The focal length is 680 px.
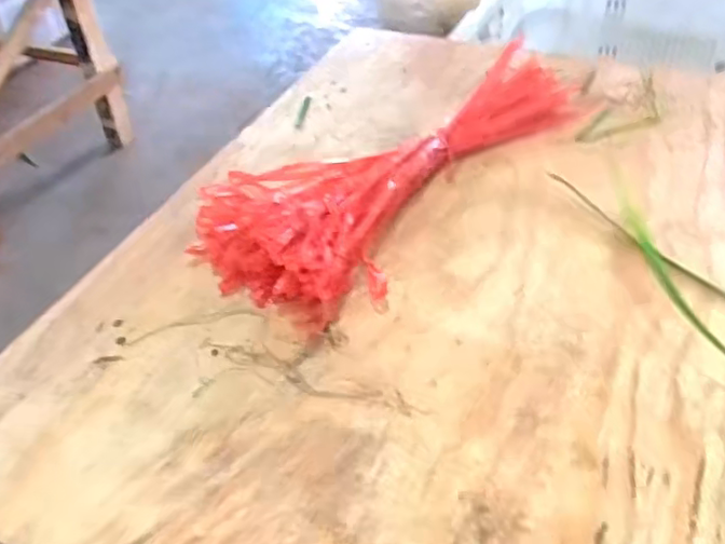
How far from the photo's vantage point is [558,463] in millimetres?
352

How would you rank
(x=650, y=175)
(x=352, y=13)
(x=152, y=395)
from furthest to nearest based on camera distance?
1. (x=352, y=13)
2. (x=650, y=175)
3. (x=152, y=395)

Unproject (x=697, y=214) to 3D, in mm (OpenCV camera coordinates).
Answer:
(239, -41, 490)

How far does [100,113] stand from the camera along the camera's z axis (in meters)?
1.48

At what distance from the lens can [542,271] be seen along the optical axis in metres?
0.46

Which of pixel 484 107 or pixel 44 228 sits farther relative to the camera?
pixel 44 228

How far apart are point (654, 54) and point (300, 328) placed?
91.2cm

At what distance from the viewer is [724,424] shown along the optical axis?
0.36 m

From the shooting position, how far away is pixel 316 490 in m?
0.35

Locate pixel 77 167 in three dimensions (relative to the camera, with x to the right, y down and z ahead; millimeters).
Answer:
(-693, -253, 1651)

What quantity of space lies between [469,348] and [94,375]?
0.23 meters

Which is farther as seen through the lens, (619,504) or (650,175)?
(650,175)

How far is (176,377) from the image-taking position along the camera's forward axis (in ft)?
1.35

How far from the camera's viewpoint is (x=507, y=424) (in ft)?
1.22

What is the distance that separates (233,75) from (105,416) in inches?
61.13

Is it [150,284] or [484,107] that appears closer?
[150,284]

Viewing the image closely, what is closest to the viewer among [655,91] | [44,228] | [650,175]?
[650,175]

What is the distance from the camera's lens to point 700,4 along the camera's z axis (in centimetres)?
100.8

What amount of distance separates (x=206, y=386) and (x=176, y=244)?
14.3 centimetres

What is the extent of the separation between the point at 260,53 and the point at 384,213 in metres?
1.54

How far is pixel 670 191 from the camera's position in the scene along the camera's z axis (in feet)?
1.67

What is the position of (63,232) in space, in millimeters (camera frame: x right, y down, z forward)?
(-702, -92, 1594)

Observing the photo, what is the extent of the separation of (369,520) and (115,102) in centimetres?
135.9
